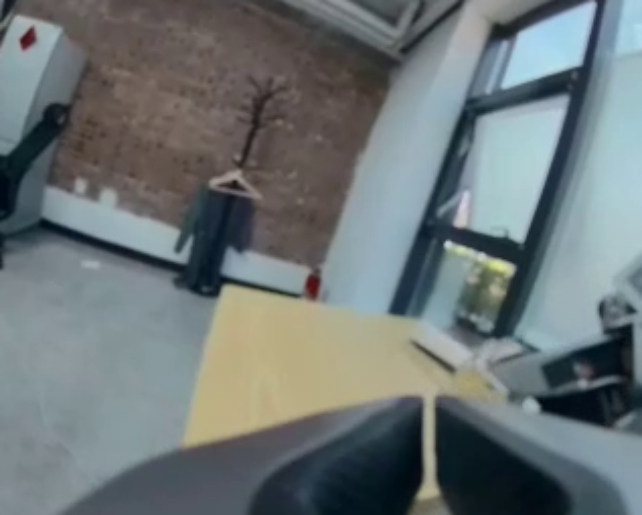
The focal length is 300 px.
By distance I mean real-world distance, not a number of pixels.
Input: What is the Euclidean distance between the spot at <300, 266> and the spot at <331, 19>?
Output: 2332mm
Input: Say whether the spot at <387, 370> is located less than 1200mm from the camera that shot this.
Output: yes
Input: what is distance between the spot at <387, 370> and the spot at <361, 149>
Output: 2585mm
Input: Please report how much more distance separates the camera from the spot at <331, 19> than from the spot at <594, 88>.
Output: 1650mm
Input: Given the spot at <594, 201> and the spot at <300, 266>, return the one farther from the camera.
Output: the spot at <300, 266>
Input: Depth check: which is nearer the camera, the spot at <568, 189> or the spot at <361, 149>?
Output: the spot at <568, 189>
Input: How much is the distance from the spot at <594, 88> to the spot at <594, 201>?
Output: 510mm
